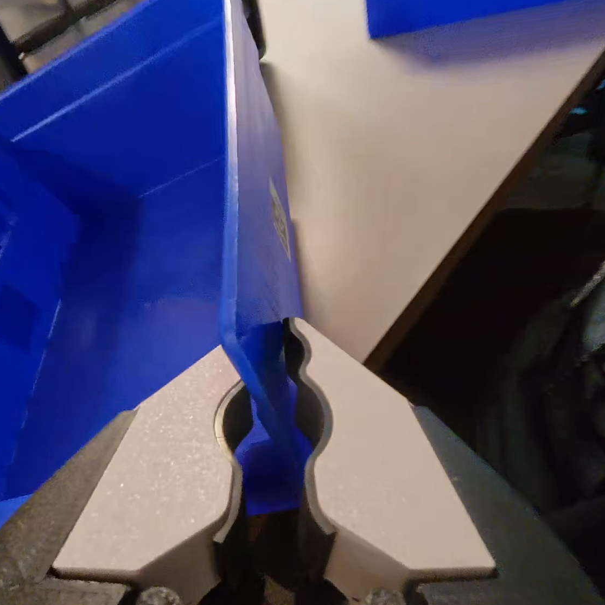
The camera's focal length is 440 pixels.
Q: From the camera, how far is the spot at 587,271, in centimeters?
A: 37.3 centimeters
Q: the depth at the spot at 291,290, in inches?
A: 7.6 inches
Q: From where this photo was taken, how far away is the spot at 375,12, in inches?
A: 19.4 inches
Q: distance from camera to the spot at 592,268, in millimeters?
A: 374 millimeters
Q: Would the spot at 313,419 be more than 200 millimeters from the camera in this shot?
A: No
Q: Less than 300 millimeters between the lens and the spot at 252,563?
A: Yes
